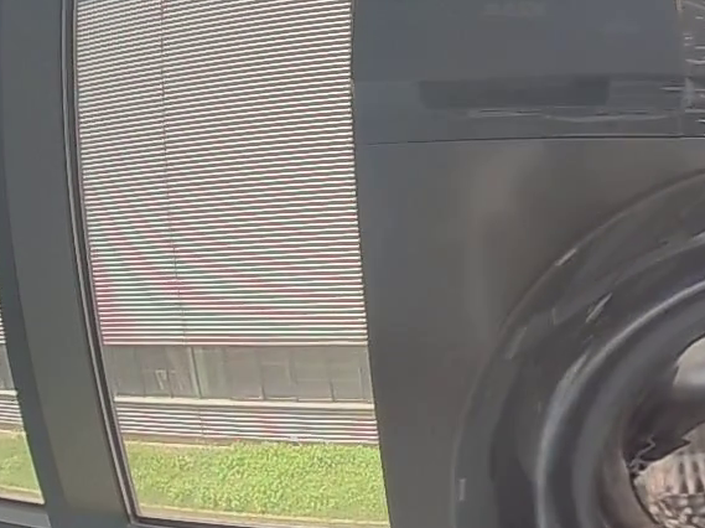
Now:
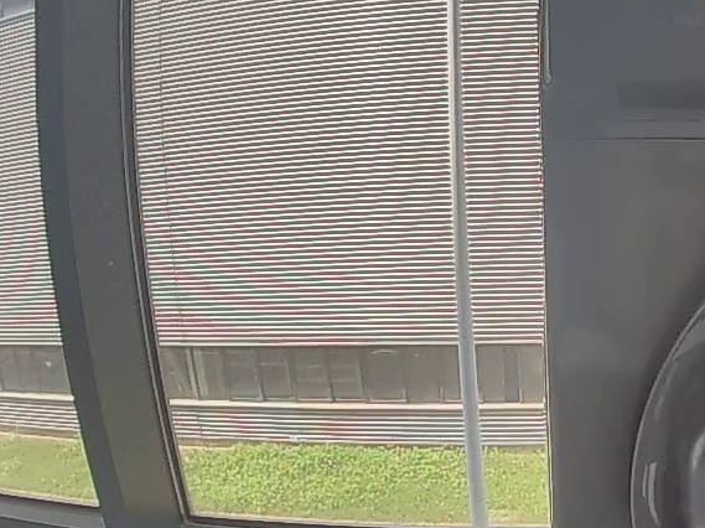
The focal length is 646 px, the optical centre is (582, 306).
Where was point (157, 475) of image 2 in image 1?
[101, 474]
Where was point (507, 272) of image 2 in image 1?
hidden
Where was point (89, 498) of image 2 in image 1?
[38, 496]
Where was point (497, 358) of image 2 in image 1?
hidden
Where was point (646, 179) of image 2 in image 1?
[464, 176]
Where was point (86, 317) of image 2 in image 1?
[26, 318]
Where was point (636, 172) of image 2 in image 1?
[453, 169]
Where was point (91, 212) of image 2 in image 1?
[33, 215]
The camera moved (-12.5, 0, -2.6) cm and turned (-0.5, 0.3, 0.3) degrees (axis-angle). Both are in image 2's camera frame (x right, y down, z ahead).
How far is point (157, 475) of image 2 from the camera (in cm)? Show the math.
Match in image 1: (101, 474)
Lens distortion: too large to triangulate
Depth ~ 107.5 cm
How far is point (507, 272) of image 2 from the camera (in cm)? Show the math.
Match in image 1: hidden, so can't triangulate
Depth ~ 105.1 cm
